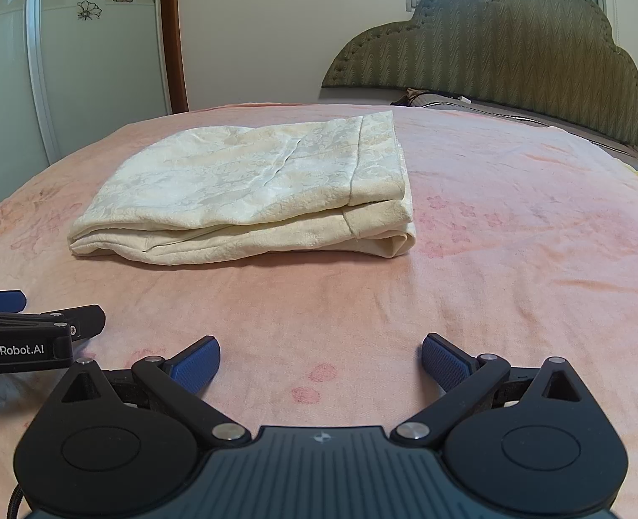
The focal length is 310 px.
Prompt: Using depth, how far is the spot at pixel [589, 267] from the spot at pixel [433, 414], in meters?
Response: 0.214

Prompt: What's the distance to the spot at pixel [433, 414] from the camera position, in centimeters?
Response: 6.1

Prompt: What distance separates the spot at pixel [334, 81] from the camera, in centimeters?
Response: 129.3

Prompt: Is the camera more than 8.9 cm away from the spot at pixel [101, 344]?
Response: yes

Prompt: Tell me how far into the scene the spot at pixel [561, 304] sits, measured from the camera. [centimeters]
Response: 15.1

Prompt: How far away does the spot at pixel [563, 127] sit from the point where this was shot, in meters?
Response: 1.075

